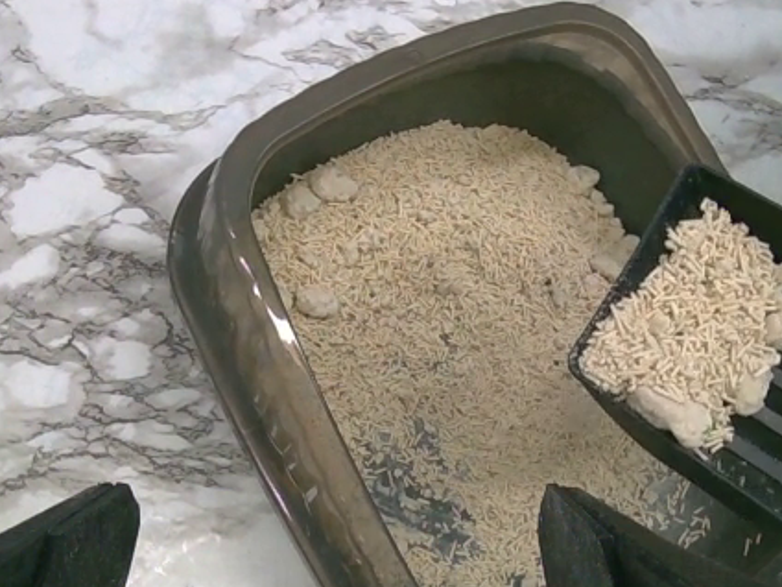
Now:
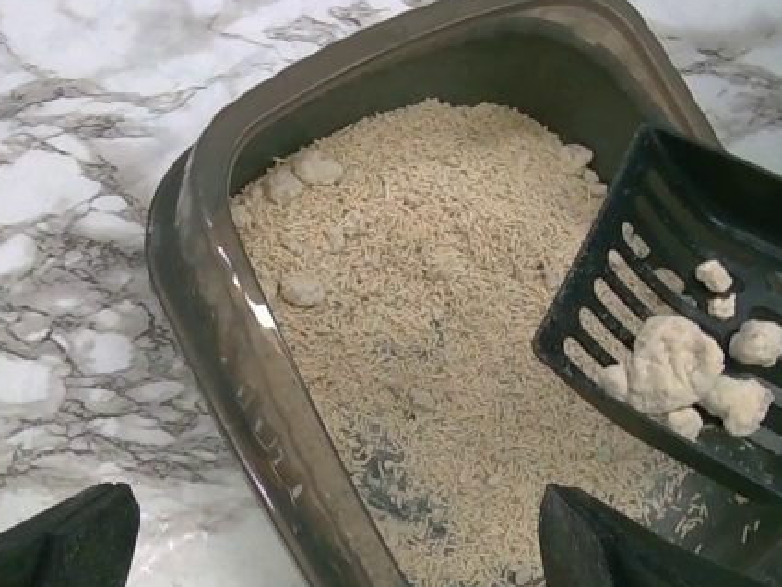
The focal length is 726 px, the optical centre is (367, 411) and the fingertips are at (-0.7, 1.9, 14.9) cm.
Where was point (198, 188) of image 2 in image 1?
[222, 200]
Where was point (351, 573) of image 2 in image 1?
[362, 575]
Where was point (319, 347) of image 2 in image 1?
[333, 358]
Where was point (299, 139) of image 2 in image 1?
[317, 157]
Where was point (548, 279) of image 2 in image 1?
[556, 296]
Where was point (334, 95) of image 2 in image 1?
[352, 114]
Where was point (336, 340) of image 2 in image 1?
[349, 351]
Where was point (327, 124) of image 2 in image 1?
[343, 143]
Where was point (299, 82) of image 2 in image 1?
[320, 101]
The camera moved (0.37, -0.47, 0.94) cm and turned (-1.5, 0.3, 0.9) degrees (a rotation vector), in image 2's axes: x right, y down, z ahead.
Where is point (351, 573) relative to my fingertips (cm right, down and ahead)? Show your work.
Match in image 1: (362, 575)
Lens distortion: small
Corrected for the turn = (362, 575) rotated by (1.5, -0.3, -0.9) degrees = (361, 555)
Shift in y = 555 - 573 = -18 px
Pixels from centre = 555 - 411 = 144 px
Depth = (focal length · move down - pixels from centre · move ahead) / shift = (726 · (-0.47) - 144 · 0.94) / (-18) = (-341.22 - 135.36) / (-18) = -476.58 / (-18) = 26.5 cm
Right of the camera = (x - centre x) · depth / focal length = (351 - 367) · 26.5 / 726 = -0.6 cm
Down from the camera = (y - centre y) · depth / focal length = (573 - 411) · 26.5 / 726 = 5.9 cm
From the fingertips = (right, down, depth) - fingertips = (-0.6, 5.9, 26.5) - (-0.7, 1.9, 14.9) = (0.1, 4.0, 11.6) cm
Between the fingers? no
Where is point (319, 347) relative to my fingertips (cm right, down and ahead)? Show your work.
Match in image 1: (333, 358)
Lens distortion: small
Corrected for the turn = (333, 358) rotated by (1.5, -0.3, -0.9) degrees = (328, 339)
Shift in x = 328 - 319 = 9 px, too small to triangulate
Estimated depth ≈ 35.6 cm
Right of the camera = (x - centre x) · depth / focal length = (319 - 367) · 35.6 / 726 = -2.4 cm
Down from the camera = (y - centre y) · depth / focal length = (347 - 411) · 35.6 / 726 = -3.1 cm
From the fingertips = (right, down, depth) - fingertips = (-2.4, -3.1, 35.6) - (-0.7, 1.9, 14.9) = (-1.7, -5.0, 20.7) cm
Between the fingers? no
